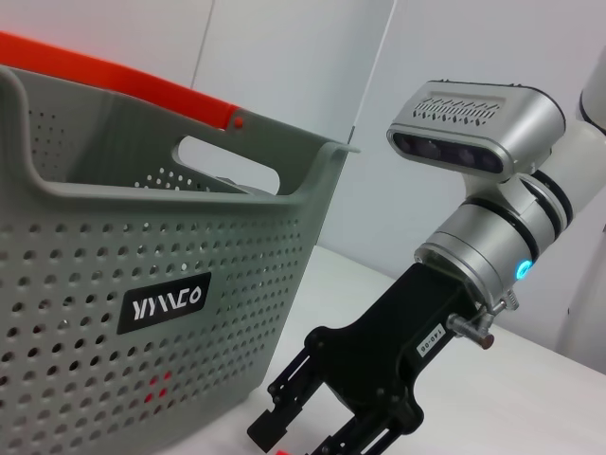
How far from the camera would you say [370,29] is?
2.907 feet

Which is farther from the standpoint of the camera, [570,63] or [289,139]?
[570,63]

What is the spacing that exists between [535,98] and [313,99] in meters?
0.554

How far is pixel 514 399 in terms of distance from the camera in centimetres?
58.5

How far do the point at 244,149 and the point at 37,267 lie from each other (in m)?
0.279

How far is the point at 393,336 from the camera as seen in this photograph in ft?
1.047

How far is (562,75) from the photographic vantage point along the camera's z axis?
0.818 meters

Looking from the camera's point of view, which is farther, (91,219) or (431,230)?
(431,230)

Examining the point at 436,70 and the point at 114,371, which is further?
the point at 436,70

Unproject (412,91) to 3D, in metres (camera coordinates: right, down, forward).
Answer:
(0.179, -0.219, 0.905)

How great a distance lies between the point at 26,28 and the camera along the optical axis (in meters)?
0.442

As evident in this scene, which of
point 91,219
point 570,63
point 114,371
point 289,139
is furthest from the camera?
point 570,63

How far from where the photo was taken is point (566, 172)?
1.099ft

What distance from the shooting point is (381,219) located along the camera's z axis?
0.934 m

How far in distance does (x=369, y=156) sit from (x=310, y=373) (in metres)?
0.637

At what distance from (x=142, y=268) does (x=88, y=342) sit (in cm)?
3.7

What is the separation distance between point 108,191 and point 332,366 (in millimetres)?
170

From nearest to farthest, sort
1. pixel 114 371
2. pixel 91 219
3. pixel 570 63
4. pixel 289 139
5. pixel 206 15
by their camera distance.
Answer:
pixel 91 219
pixel 114 371
pixel 289 139
pixel 206 15
pixel 570 63

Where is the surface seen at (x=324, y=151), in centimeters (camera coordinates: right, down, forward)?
(1.6, -4.9, 35.3)

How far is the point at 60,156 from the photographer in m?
0.490

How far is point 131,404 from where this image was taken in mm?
282

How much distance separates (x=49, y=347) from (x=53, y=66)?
0.307 m

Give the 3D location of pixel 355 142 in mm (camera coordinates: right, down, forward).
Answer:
(95, -146, 946)
